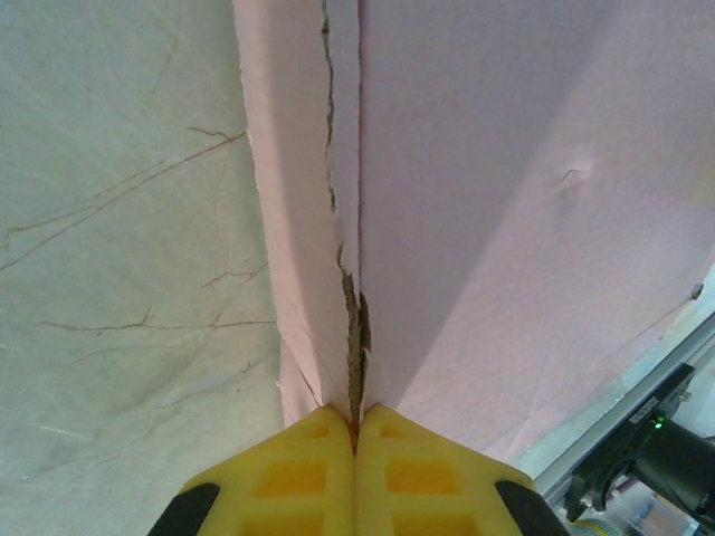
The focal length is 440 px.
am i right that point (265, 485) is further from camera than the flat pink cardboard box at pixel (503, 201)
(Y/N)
N
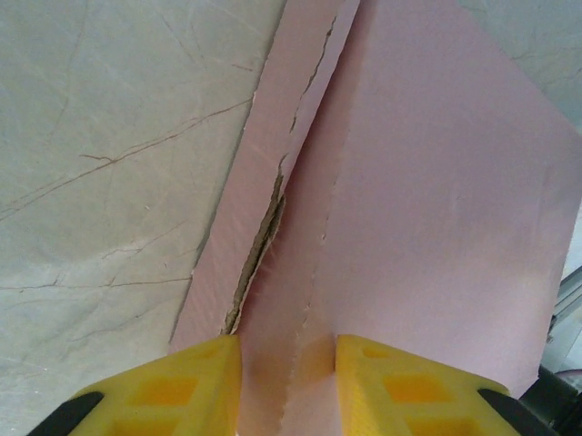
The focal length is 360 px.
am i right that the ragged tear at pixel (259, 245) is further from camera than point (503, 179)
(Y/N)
N
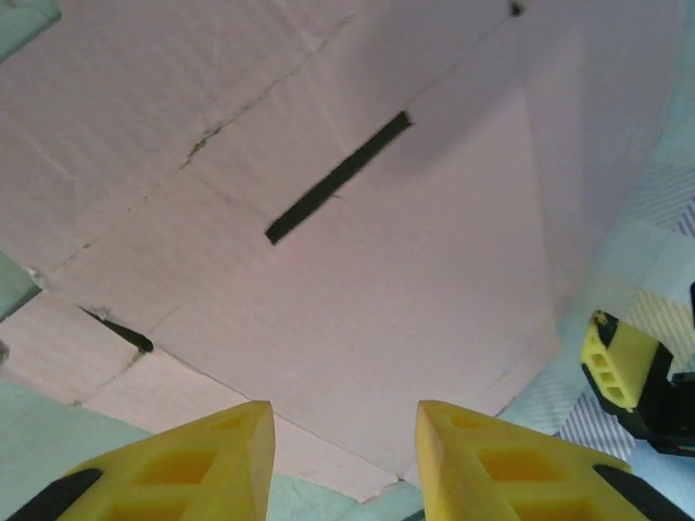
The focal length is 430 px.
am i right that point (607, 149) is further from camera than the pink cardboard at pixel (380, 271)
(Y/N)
Y
